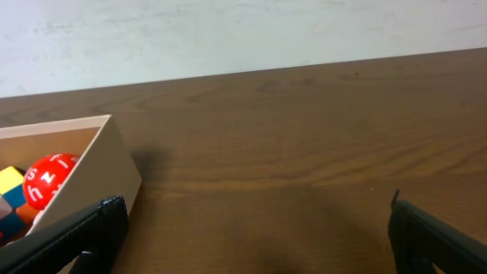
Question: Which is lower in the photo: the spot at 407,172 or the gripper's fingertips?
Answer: the gripper's fingertips

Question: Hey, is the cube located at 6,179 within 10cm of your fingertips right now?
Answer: no

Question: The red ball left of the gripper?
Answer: yes

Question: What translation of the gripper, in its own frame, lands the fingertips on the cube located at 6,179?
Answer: left 28.0cm; down 12.0cm; forward 18.0cm

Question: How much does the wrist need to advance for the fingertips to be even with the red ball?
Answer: approximately 15.6cm

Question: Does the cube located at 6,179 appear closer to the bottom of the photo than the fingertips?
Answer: no

